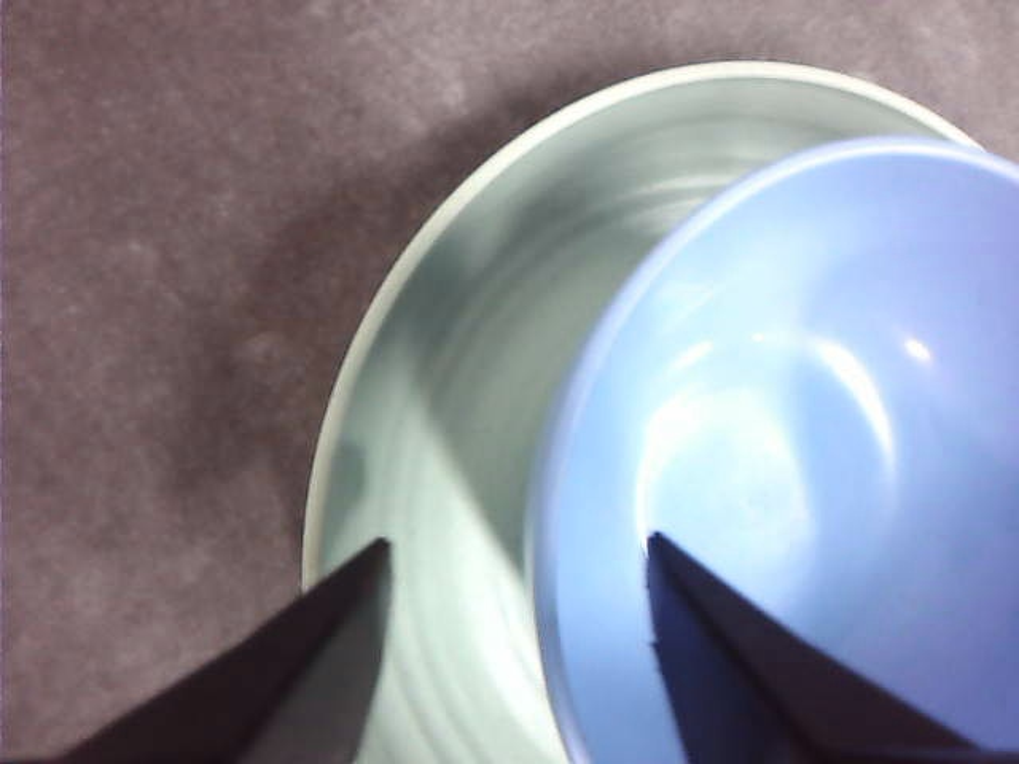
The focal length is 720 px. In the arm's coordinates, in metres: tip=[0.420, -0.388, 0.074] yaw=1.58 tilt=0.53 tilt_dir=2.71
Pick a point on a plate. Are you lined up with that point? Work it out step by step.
Plate: at (483, 314)
Where the gripper would land: (527, 556)
Gap right in the image ≈ -0.004 m
Gap up in the image ≈ 0.047 m
Image right, in the arm's axes = (cos(yaw), sin(yaw)) = (cos(1.58), sin(1.58)) = (-0.009, 1.000)
Image up, in the arm's axes = (-sin(yaw), cos(yaw)) = (-1.000, -0.009)
Move = gap right × image right + gap up × image up = -0.004 × (-0.009, 1.000) + 0.047 × (-1.000, -0.009) = (-0.047, -0.004) m
Target = tip + move = (0.420, -0.388) + (-0.047, -0.004) = (0.373, -0.392) m
Length of the move = √((-0.047)² + (-0.004)²) = 0.047 m
Lined up (within 0.02 m)? 0.047 ≥ 0.02, so no
